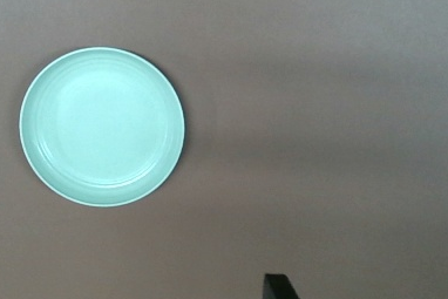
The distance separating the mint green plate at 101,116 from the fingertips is 41 centimetres.
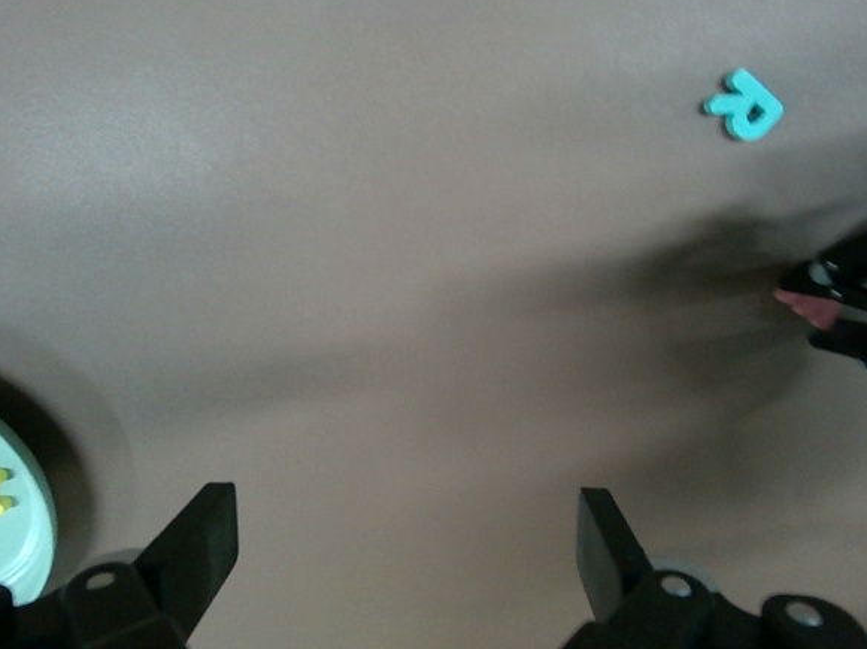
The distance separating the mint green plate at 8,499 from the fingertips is 34 centimetres.
